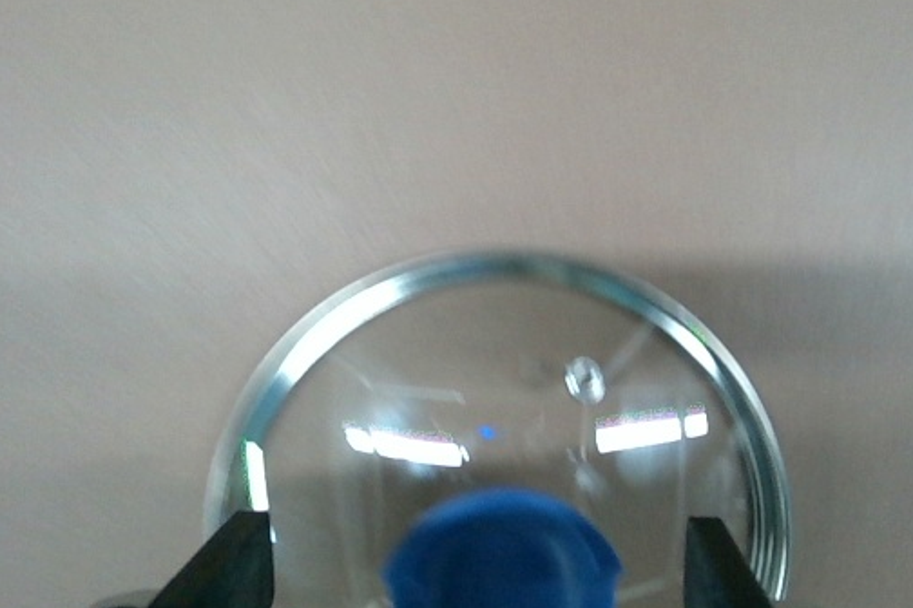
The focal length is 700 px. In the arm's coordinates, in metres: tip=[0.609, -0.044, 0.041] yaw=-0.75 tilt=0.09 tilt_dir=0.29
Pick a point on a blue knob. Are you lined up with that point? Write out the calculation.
Blue knob: at (500, 581)
Going straight down, the gripper lands at: (479, 557)
Gap right in the picture ≈ 0.006 m
Gap up in the picture ≈ -0.004 m
Picture right, in the arm's axes = (cos(yaw), sin(yaw)) = (cos(-0.75), sin(-0.75)) = (0.732, -0.682)
Picture up, in the arm's axes = (-sin(yaw), cos(yaw)) = (0.682, 0.732)
Move = gap right × picture right + gap up × picture up = 0.006 × (0.732, -0.682) + (-0.004) × (0.682, 0.732) = (0.002, -0.007) m
New position = tip + move = (0.609, -0.044) + (0.002, -0.007) = (0.611, -0.051) m
Length of the move = √(0.002² + (-0.007)²) = 0.007 m
Lined up (within 0.02 m)? 0.007 < 0.02, so yes
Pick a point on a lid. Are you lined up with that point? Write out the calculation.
Lid: at (451, 379)
Going straight down, the gripper lands at: (479, 557)
Gap right in the picture ≈ -0.008 m
Gap up in the picture ≈ 0.036 m
Picture right, in the arm's axes = (cos(yaw), sin(yaw)) = (cos(-0.75), sin(-0.75)) = (0.732, -0.682)
Picture up, in the arm's axes = (-sin(yaw), cos(yaw)) = (0.682, 0.732)
Move = gap right × picture right + gap up × picture up = -0.008 × (0.732, -0.682) + 0.036 × (0.682, 0.732) = (0.019, 0.032) m
New position = tip + move = (0.609, -0.044) + (0.019, 0.032) = (0.628, -0.012) m
Length of the move = √(0.019² + 0.032²) = 0.037 m
Lined up (within 0.02 m)? 0.037 ≥ 0.02, so no
